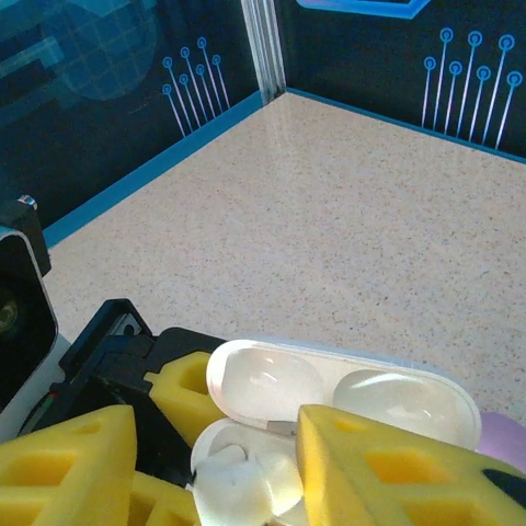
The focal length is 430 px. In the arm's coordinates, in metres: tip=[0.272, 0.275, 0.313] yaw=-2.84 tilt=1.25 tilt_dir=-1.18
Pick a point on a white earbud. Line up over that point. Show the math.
White earbud: at (236, 481)
Where the gripper would land: (231, 453)
Error right in the picture ≈ 0.003 m
Error up in the picture ≈ -0.011 m
Picture right, in the arm's axes = (cos(yaw), sin(yaw)) = (cos(-2.84), sin(-2.84)) = (-0.955, -0.297)
Picture up, in the arm's axes = (-sin(yaw), cos(yaw)) = (0.297, -0.955)
Move = error right · picture right + error up · picture up = 0.003 · (-0.955, -0.297) + (-0.011) · (0.297, -0.955) = (-0.006, 0.010) m
New position = tip + move = (0.272, 0.275) + (-0.006, 0.010) = (0.266, 0.285) m
Length of the move = √((-0.006)² + 0.010²) = 0.012 m
Lined up already (within 0.02 m)? 0.012 < 0.02, so yes
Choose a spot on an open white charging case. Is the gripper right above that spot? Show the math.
Open white charging case: at (351, 401)
Where the gripper would land: (231, 453)
Error right in the picture ≈ 0.029 m
Error up in the picture ≈ 0.003 m
Picture right, in the arm's axes = (cos(yaw), sin(yaw)) = (cos(-2.84), sin(-2.84)) = (-0.955, -0.297)
Picture up, in the arm's axes = (-sin(yaw), cos(yaw)) = (0.297, -0.955)
Move = error right · picture right + error up · picture up = 0.029 · (-0.955, -0.297) + 0.003 · (0.297, -0.955) = (-0.027, -0.011) m
New position = tip + move = (0.272, 0.275) + (-0.027, -0.011) = (0.245, 0.264) m
Length of the move = √((-0.027)² + (-0.011)²) = 0.029 m
Lined up (within 0.02 m)? 0.029 ≥ 0.02, so no
